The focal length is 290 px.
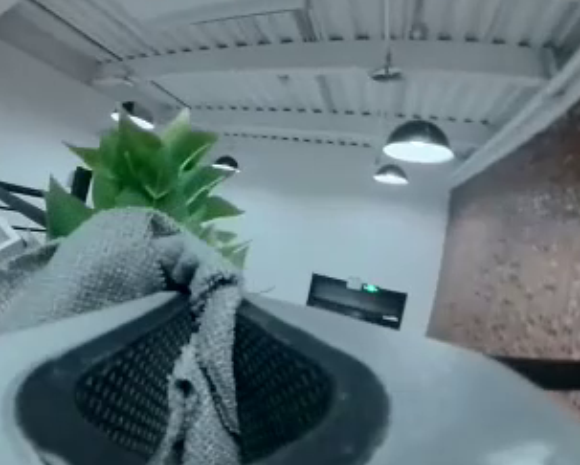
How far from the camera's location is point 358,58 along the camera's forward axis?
7.847 ft

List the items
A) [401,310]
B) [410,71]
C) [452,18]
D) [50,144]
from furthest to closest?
[401,310] > [50,144] > [410,71] > [452,18]

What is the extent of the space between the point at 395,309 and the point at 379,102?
4.04 metres

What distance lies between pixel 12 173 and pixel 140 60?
7.782 ft

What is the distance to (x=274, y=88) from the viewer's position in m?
3.75

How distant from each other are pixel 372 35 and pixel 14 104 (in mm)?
4309

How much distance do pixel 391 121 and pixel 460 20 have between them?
92.34 inches

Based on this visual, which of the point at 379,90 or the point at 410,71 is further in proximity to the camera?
the point at 379,90

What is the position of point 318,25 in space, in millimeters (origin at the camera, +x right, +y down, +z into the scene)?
(363, -1834, 2235)

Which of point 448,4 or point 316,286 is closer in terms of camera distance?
point 448,4

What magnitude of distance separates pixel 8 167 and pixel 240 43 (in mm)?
3381

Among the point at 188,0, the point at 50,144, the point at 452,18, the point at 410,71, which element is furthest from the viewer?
the point at 50,144

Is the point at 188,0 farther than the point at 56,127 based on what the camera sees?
No

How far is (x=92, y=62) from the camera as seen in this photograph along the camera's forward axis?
313.0cm

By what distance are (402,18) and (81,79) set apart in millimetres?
4260

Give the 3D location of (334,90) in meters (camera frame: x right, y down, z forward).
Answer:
(0.661, -1.830, 3.594)

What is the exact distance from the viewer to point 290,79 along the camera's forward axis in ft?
11.13

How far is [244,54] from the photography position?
104.30 inches

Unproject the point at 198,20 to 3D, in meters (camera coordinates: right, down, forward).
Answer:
(-0.656, -1.653, 1.765)

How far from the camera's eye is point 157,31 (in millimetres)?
2413

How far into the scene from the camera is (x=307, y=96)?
389.3cm

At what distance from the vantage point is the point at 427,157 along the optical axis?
88.35 inches

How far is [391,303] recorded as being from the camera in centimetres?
602.5
